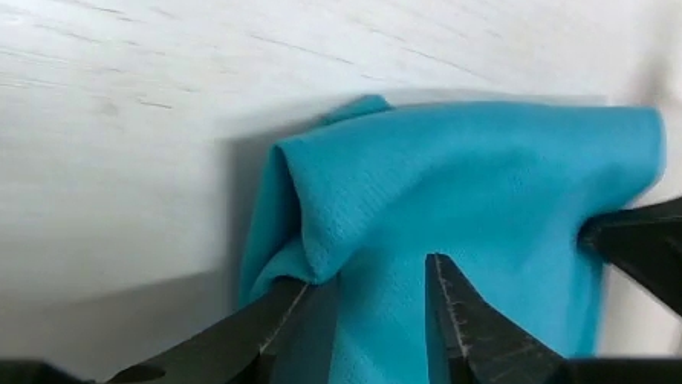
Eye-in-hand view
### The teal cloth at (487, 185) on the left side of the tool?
No

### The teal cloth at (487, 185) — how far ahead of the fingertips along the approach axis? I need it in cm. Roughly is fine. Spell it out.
Five centimetres

